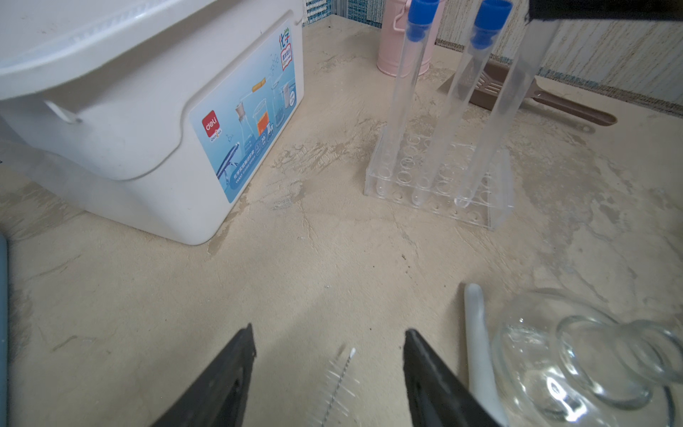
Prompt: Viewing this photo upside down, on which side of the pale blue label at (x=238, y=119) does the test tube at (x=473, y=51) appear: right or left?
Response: Left.

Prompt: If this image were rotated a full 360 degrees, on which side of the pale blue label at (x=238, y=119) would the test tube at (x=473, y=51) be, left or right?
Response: Right.

